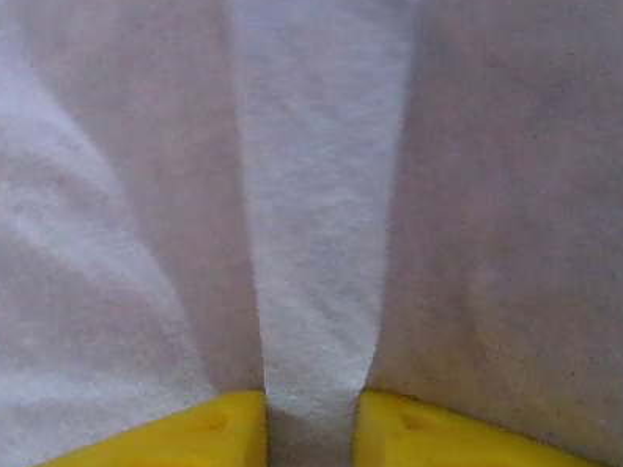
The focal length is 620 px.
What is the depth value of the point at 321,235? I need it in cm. The depth is 8.5 centimeters.
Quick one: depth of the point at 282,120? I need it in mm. 81 millimeters or so.
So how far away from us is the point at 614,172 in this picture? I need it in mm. About 72 millimeters.
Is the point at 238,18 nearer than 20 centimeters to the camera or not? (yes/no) Yes
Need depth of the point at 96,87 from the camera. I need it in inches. The camera is 3.4 inches from the point at 96,87.
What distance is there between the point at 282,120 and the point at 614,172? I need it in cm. ~4.2 centimeters
